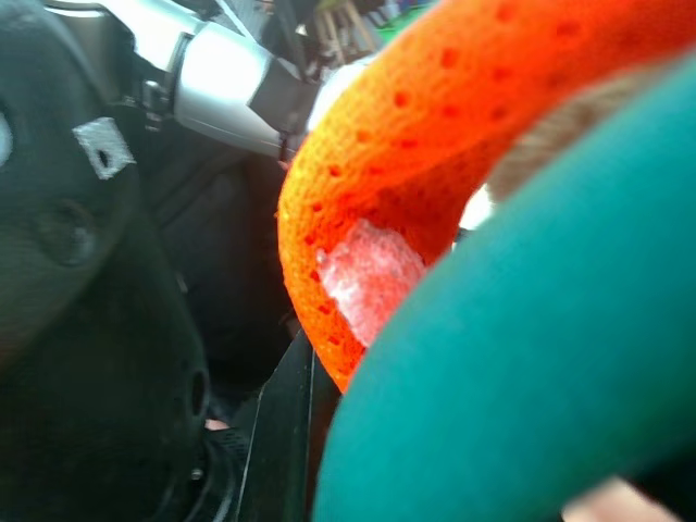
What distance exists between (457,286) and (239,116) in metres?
0.24

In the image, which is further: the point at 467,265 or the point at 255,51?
the point at 255,51

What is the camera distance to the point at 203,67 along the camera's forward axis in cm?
25.2

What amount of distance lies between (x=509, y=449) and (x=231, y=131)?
26.4 cm

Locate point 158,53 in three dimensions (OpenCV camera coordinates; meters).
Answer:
(-0.106, -0.119, 0.244)

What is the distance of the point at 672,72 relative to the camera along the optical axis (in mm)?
50

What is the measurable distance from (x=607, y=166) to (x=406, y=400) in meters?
0.04

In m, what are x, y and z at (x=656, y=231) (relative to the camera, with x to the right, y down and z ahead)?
(0.034, -0.003, 0.046)

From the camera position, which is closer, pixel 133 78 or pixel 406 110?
pixel 406 110

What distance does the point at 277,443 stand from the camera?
0.202ft

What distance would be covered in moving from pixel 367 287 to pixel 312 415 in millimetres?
20

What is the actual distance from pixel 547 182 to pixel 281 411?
0.161 feet

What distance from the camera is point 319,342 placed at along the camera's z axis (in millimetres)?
64

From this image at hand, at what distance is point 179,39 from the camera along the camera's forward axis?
0.25m

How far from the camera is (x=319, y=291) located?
63 mm

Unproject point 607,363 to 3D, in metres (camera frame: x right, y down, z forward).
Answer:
(0.029, 0.011, 0.047)

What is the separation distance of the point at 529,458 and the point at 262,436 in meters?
0.04

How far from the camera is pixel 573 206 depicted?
5.1cm

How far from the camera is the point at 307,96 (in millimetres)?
274

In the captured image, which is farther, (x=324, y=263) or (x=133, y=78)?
(x=133, y=78)

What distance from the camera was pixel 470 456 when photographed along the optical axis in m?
0.05
